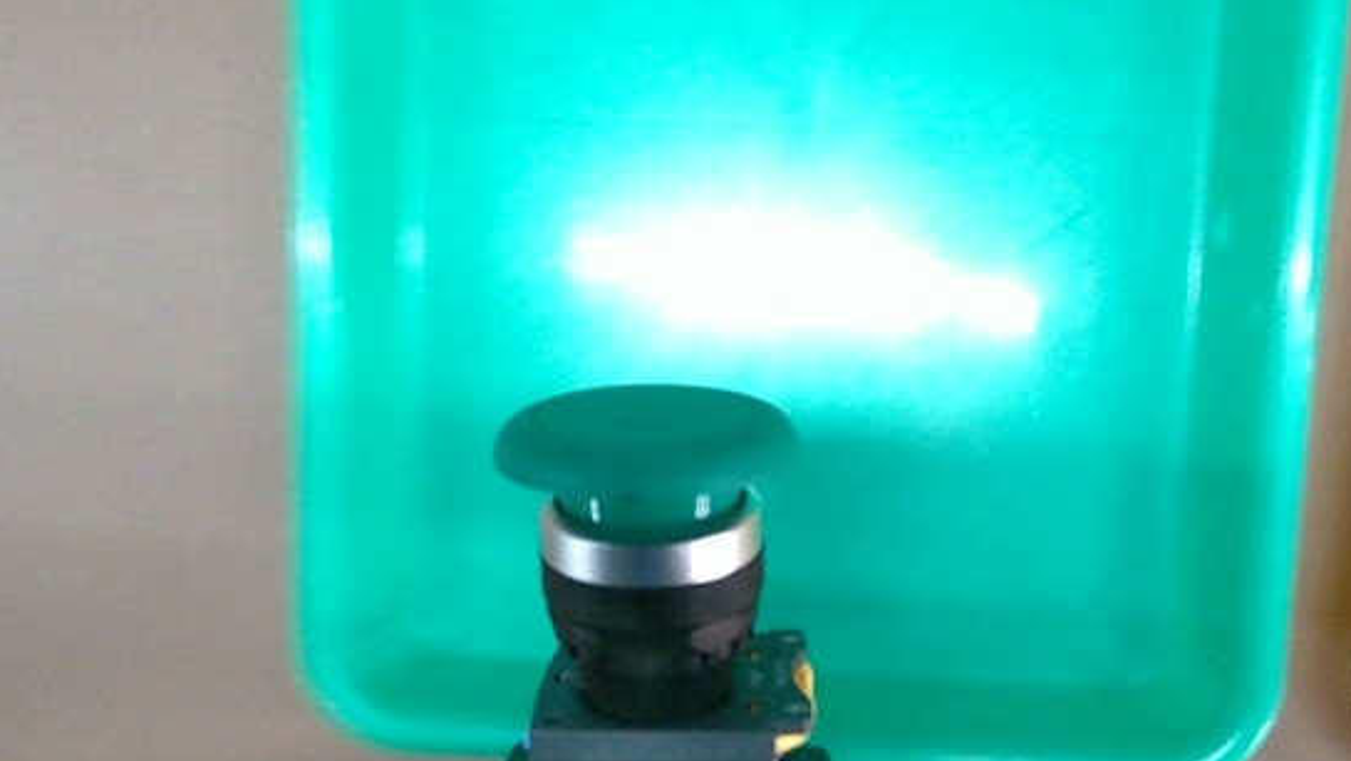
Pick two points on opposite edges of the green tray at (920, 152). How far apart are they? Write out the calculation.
Real span ≈ 24.8 cm
Edge pixels: (295, 316), (1314, 324)
Apparent span = sqrt((1314 - 295)^2 + (324 - 316)^2) = 1019 px
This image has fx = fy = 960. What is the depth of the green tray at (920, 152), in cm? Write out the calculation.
Distance = focal length * real span / apparent span = 960 * 24.8 / 1019 = 23.4 cm
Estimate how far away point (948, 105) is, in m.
0.249
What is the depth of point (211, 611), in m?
0.275
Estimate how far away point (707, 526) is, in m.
0.122
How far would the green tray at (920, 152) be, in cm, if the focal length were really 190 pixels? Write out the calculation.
Distance = focal length * real span / apparent span = 190 * 24.8 / 1019 = 4.6 cm
